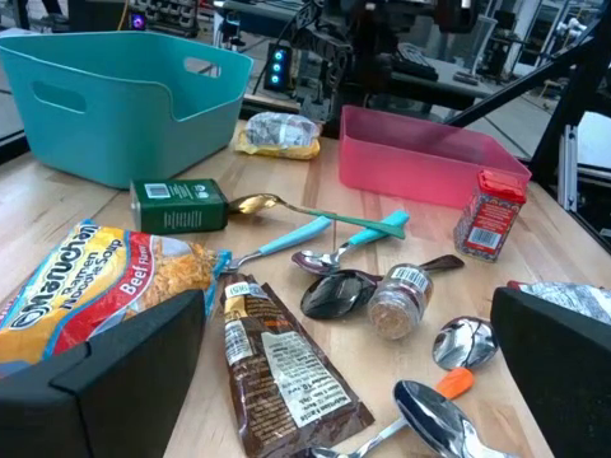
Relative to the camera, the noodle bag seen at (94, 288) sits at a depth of 24.7 cm.
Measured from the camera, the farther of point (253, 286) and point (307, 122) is point (307, 122).
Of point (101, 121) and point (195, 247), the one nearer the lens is point (195, 247).
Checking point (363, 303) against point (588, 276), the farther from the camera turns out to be point (588, 276).
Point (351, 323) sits 32.4 cm from the camera.
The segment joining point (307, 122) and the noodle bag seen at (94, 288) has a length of 44.0 cm.
